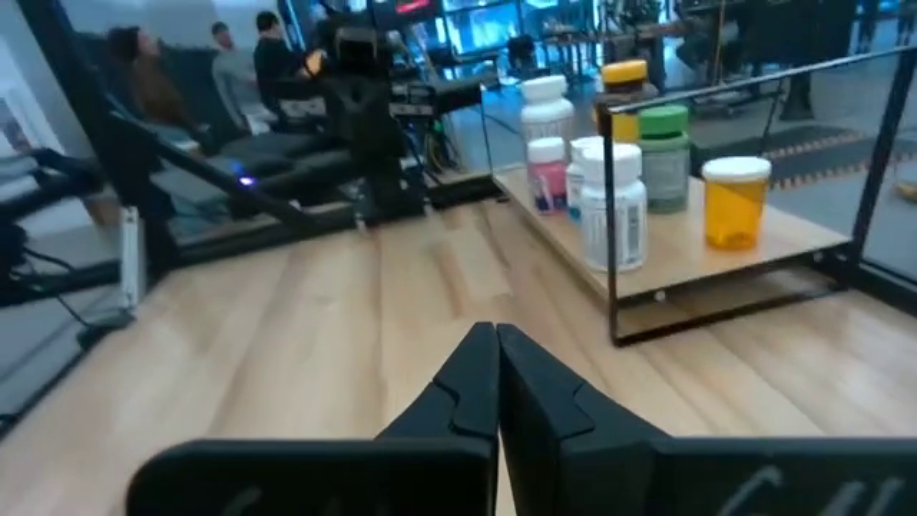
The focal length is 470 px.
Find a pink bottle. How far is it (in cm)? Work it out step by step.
Location: (546, 148)
Edges: (547, 138), (547, 212)
Size in pixels = 212 - 138 = 74 px
Actual size ≈ 7.9 cm
Distance from the camera = focal length × actual size / size in pixels = 470 × 7.9 / 74 = 50.2 cm
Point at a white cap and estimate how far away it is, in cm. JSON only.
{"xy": [740, 169], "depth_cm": 35.0}
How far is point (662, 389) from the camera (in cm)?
31.4
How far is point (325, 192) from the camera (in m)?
0.939
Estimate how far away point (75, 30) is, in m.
0.602
